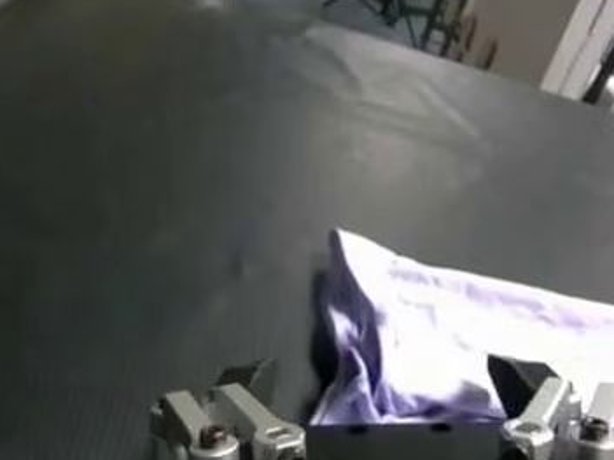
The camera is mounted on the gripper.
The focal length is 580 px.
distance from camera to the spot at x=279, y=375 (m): 0.233
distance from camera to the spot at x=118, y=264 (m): 0.259
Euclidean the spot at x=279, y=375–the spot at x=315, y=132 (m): 0.205
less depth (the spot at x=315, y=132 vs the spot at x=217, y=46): spot at x=315, y=132
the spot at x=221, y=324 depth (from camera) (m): 0.247
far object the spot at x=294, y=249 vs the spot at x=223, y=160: spot at x=223, y=160
